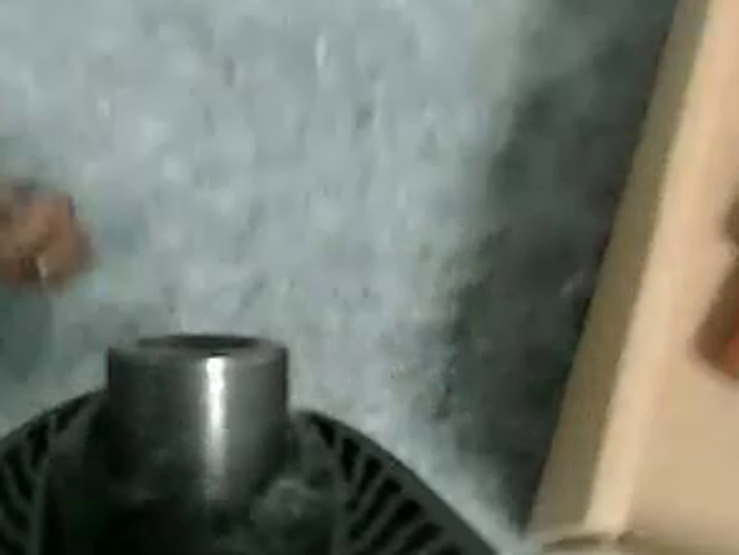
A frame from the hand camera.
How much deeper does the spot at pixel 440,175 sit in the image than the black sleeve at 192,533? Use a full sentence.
The distance from the camera to the spot at pixel 440,175 minus the distance to the black sleeve at 192,533 comes out to 11.5 cm.
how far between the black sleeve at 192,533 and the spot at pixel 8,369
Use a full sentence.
distance from the black sleeve at 192,533 to the spot at pixel 8,369 is roughly 10.7 cm
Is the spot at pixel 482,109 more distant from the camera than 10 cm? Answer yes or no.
yes
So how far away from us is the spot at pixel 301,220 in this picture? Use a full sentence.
From the lens, the spot at pixel 301,220 is about 21.6 cm away.
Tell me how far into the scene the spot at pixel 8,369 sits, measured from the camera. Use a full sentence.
In camera coordinates, the spot at pixel 8,369 has a depth of 20.1 cm.
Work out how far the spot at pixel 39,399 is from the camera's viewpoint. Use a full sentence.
The z-distance from the camera to the spot at pixel 39,399 is 20.0 cm.
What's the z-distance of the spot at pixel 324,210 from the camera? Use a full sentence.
The distance between the lens and the spot at pixel 324,210 is 21.7 cm.
